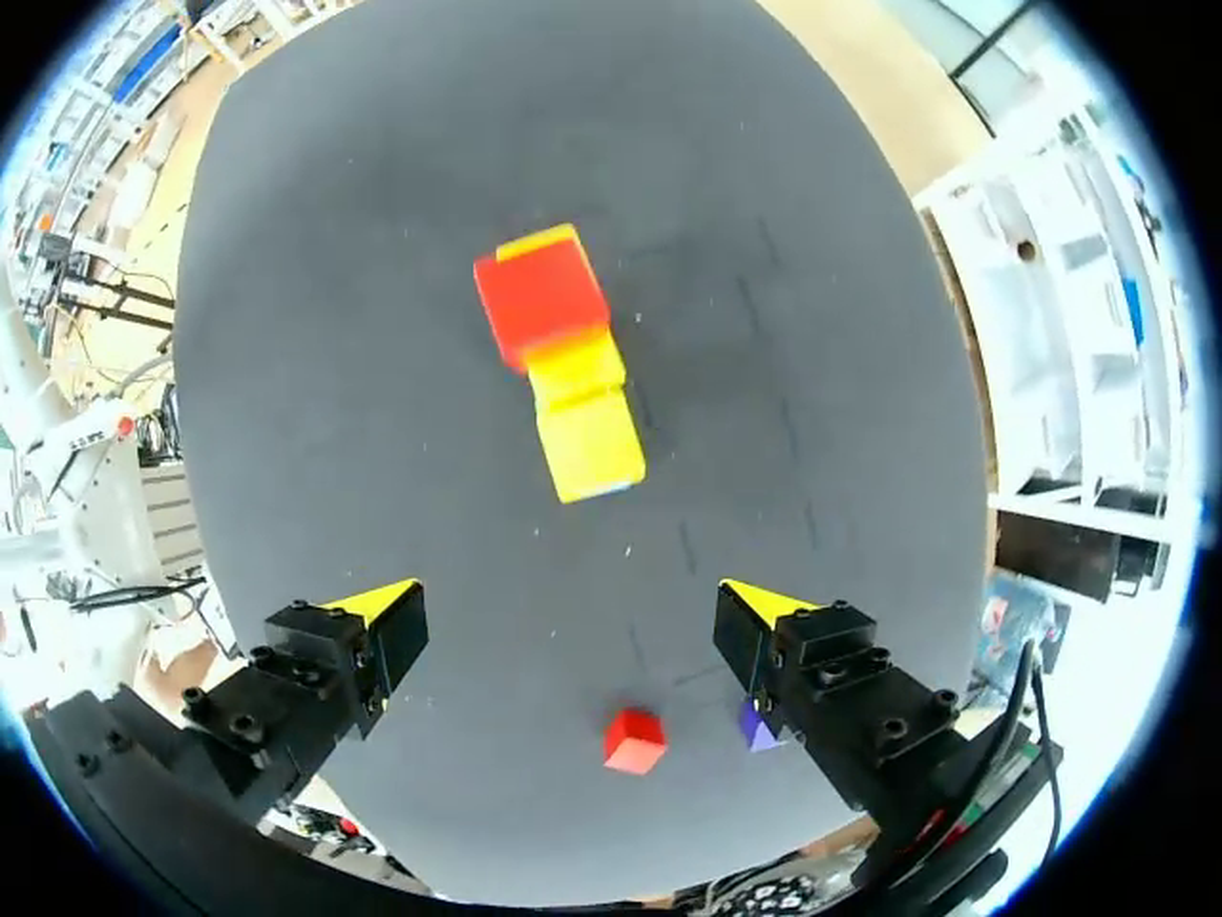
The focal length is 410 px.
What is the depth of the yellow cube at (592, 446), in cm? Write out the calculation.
Physical size ≈ 2.9 cm
Opposite edges: (546, 460), (634, 434)
Size in the image = √((634 − 546)² + (460 − 434)²) = 92 px
Distance = focal length × physical size / size in the image = 410 × 2.9 / 92 = 12.9 cm
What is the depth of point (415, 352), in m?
0.219
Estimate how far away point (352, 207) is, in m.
0.216
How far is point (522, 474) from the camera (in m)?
0.220
